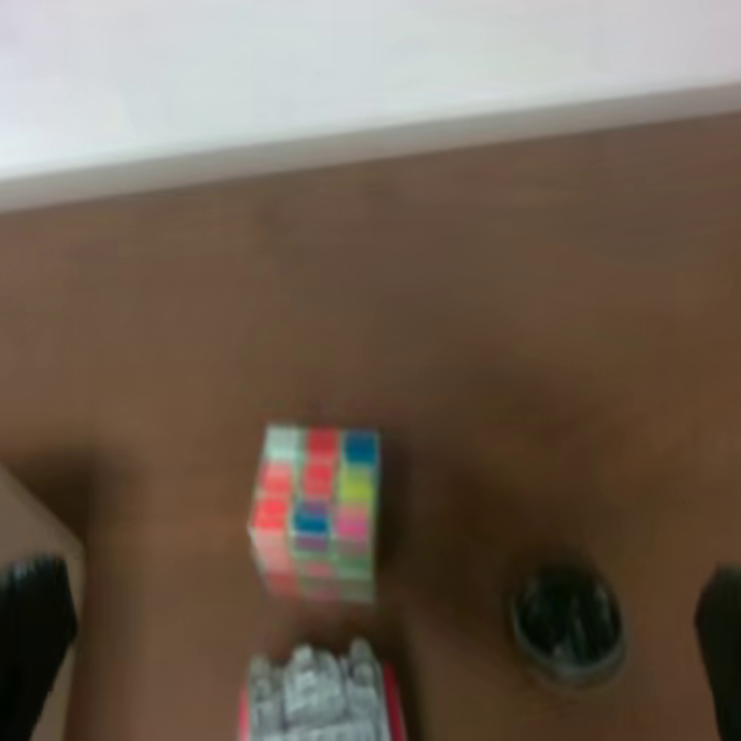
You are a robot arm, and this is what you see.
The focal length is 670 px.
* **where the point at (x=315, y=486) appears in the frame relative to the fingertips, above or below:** above
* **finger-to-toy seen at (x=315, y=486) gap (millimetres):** 217
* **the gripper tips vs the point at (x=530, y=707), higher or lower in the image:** higher
